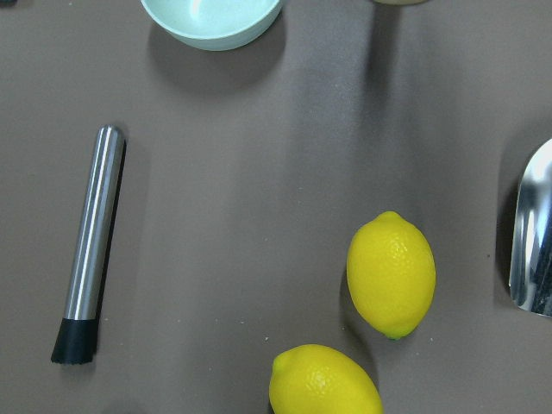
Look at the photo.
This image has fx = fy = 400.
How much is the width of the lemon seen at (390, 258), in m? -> 0.072
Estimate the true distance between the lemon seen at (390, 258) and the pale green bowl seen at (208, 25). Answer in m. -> 0.277
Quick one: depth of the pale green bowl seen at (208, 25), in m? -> 0.384
